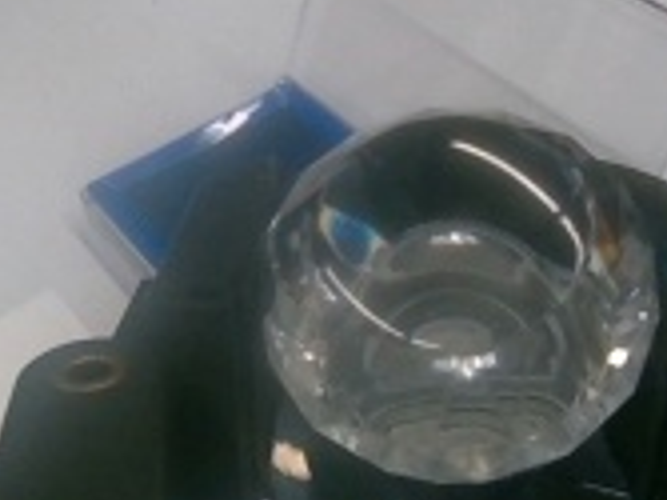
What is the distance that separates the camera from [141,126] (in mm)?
326

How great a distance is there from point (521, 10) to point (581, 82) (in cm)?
2.7

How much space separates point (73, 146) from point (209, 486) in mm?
265

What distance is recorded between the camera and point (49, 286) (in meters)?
0.277

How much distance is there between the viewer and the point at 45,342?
0.863ft

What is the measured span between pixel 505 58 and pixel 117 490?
0.215 metres

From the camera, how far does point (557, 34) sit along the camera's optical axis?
23.7 cm

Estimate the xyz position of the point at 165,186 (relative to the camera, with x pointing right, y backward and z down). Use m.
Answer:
(-0.054, -0.284, -0.021)

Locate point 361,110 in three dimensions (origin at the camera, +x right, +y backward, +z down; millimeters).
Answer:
(10, -296, -48)

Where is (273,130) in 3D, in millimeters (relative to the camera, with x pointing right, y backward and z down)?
(-20, -300, -42)

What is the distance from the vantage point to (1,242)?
0.951 ft

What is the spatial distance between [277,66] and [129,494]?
0.304m

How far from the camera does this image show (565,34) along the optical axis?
235mm

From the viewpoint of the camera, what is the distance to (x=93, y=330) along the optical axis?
0.870ft

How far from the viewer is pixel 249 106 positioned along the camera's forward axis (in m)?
0.308

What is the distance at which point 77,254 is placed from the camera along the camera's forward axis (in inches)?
11.23
